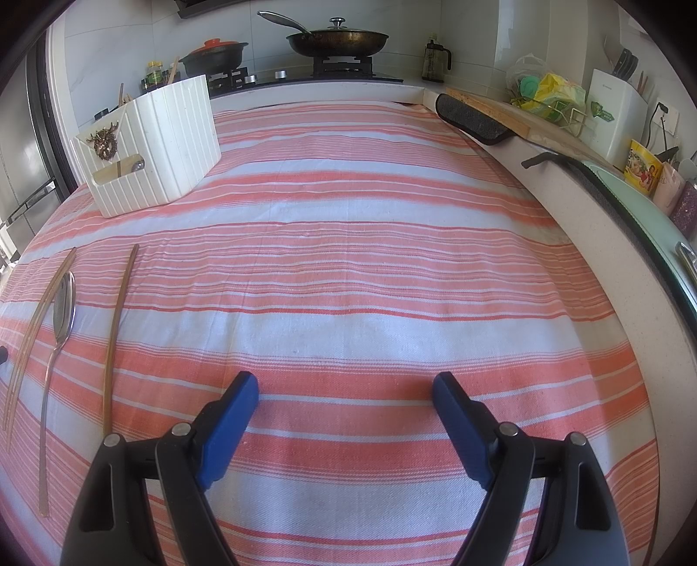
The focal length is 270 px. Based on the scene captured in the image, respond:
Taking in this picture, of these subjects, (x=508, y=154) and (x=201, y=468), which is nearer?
(x=201, y=468)

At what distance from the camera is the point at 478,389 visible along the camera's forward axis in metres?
0.11

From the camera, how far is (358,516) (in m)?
0.08

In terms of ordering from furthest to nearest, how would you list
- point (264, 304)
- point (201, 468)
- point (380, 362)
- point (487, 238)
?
point (487, 238) > point (264, 304) > point (380, 362) > point (201, 468)

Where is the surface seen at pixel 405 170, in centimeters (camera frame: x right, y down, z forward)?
(6.3, -13.2, 24.4)

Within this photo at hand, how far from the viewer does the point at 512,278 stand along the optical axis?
154mm

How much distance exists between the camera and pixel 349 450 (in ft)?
0.32

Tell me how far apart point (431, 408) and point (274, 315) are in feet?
0.30

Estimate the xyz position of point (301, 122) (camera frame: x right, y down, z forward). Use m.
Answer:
(-0.070, -0.293, 0.366)

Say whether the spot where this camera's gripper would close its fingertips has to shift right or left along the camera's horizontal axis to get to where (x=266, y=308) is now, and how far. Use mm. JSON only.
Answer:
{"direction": "left", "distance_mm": 43}

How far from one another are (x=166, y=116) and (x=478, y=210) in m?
0.30

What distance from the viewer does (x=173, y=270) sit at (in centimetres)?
16.2

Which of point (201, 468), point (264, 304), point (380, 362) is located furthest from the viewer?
point (264, 304)

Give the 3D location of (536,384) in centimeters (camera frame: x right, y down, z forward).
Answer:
(10.0, 4.3, 10.8)

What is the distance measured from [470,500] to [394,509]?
0.108 feet

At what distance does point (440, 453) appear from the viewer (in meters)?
0.09

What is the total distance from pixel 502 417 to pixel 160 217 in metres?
0.31

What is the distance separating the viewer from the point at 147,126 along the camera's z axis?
0.15 metres

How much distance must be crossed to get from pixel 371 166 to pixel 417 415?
0.23 m

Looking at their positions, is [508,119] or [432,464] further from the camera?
[508,119]

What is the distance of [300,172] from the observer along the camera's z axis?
0.781 feet

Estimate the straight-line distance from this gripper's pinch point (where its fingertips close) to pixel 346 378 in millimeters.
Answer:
12

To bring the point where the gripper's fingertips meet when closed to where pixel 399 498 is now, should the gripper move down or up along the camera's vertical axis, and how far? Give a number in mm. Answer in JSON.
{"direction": "down", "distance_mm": 42}

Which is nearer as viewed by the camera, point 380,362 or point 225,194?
point 380,362

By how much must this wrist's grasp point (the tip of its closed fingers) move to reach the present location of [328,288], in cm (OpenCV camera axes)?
(-1.0, -4.4, 2.0)

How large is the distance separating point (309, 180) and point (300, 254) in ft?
0.33

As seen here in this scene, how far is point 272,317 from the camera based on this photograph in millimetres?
138
